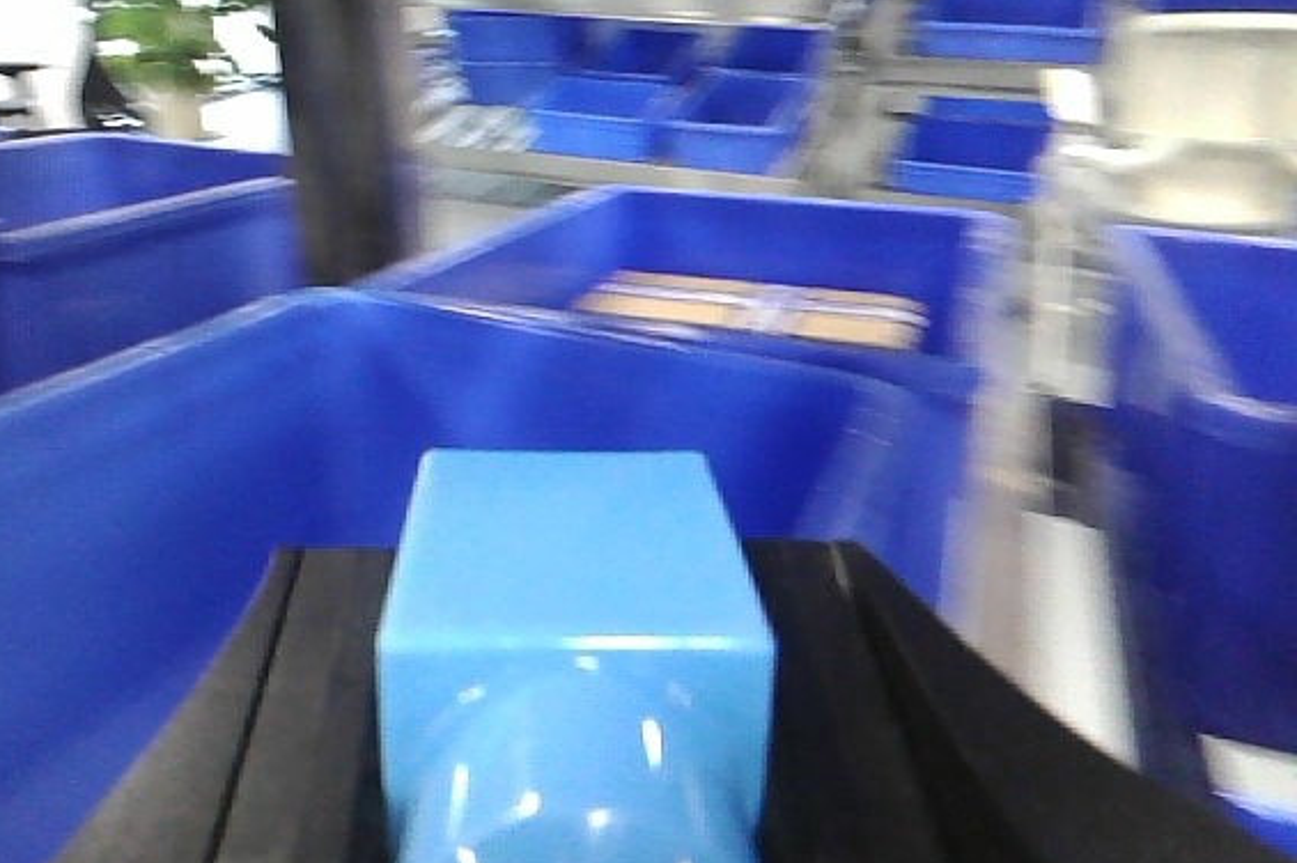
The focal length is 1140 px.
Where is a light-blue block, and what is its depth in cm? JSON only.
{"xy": [577, 574], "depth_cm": 9.6}
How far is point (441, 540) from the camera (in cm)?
10.0
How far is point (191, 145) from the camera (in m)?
1.026
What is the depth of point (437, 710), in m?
0.089
